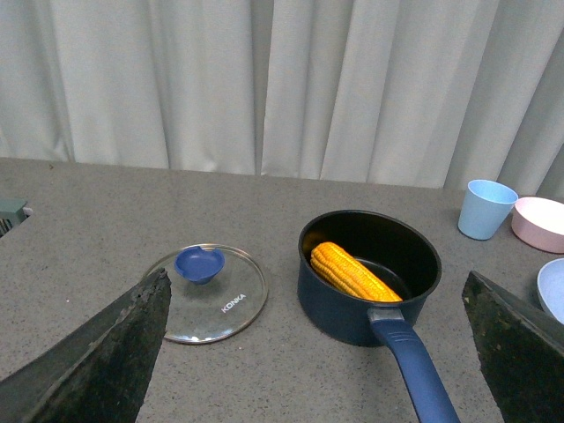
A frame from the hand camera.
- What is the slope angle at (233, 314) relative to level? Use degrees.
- Roughly 1°
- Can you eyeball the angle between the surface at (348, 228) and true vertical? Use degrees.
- Roughly 5°
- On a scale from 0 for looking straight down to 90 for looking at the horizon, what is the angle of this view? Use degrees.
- Roughly 57°
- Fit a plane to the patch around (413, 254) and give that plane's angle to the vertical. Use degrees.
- Roughly 5°
